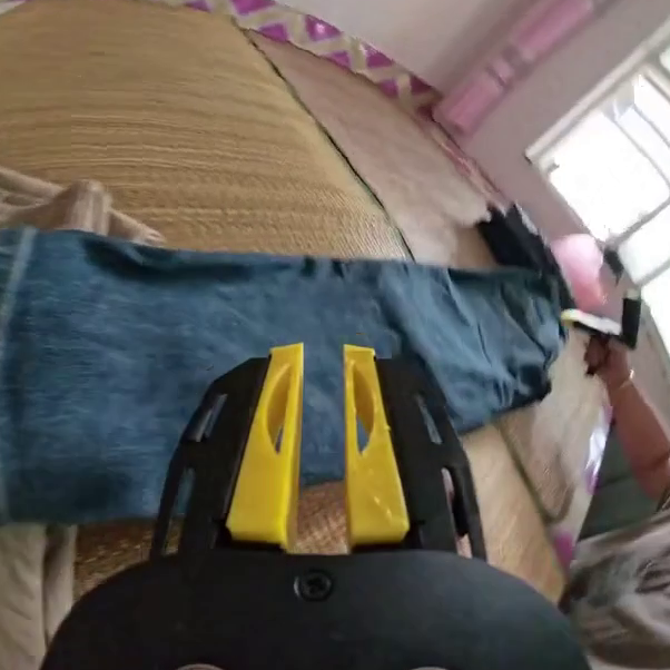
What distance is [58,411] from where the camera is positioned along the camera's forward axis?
5.80 inches

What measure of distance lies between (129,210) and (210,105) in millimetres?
414

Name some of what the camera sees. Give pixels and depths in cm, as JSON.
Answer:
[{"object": "woven bed mat", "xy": [154, 101], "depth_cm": 44.9}]

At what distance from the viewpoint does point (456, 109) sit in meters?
2.011

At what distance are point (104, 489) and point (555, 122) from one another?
113.43 inches

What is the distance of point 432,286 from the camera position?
57.3 cm

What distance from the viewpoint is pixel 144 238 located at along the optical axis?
0.257 m

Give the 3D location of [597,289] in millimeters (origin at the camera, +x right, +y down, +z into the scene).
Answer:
(1419, -251, 1342)

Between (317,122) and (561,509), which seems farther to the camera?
(317,122)

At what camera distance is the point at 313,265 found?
1.357ft

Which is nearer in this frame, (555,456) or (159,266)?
(159,266)

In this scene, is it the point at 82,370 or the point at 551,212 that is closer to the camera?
the point at 82,370

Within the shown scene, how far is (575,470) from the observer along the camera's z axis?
0.671 m

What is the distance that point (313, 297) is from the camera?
386 mm

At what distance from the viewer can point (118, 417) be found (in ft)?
0.607

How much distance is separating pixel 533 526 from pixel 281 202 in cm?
74.5

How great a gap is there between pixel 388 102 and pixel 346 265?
1.877 m

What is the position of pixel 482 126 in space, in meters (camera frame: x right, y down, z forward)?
(1.201, -1.689, 2.058)
